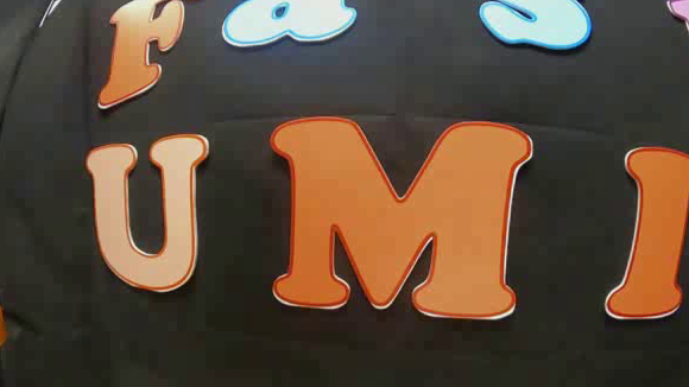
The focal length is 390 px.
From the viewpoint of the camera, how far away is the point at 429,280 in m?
0.482

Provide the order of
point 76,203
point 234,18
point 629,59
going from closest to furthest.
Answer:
point 629,59, point 234,18, point 76,203

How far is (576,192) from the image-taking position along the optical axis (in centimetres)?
44.2

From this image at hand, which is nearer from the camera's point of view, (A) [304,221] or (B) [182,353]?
(A) [304,221]

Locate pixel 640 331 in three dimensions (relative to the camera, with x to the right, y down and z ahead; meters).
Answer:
(0.469, 0.217, 0.423)

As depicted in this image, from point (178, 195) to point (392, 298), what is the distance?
372mm

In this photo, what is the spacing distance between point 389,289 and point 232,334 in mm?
283

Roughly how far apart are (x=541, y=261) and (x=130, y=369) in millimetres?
815

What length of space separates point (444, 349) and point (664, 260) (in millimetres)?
379

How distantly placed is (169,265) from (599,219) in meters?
0.667

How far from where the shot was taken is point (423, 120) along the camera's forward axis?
486mm

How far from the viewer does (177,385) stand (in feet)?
2.006

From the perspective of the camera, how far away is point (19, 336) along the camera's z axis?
0.515 m

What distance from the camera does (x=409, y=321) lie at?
1.631ft

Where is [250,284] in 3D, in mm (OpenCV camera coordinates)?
(-144, 154, 550)

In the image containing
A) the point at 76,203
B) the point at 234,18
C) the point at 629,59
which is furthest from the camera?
the point at 76,203

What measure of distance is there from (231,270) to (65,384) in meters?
0.541

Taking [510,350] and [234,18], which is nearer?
[510,350]

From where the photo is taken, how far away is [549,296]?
45.5 cm

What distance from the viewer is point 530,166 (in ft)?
1.495

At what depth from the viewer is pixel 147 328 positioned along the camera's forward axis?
0.613m

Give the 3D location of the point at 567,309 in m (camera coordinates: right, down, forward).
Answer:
(0.319, 0.172, 0.450)

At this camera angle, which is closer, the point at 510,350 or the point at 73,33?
the point at 510,350
